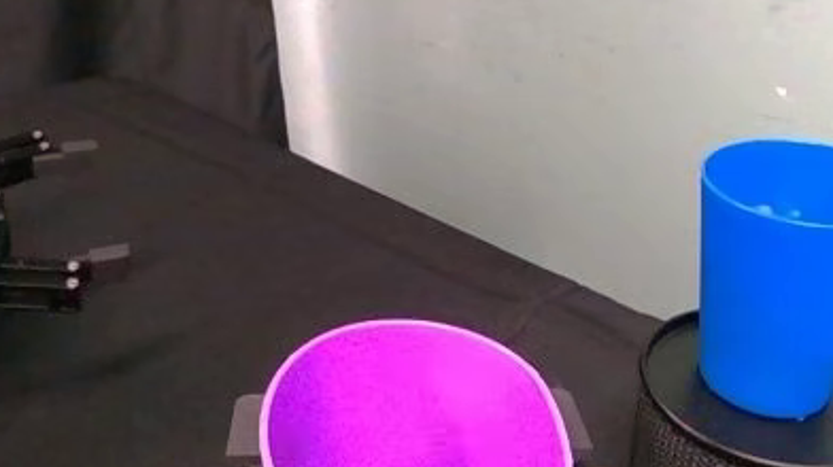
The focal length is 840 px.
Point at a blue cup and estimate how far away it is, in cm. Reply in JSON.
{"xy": [800, 300], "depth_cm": 25.7}
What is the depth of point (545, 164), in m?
0.894
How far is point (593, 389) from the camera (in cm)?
43.7
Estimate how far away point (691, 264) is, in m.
0.802
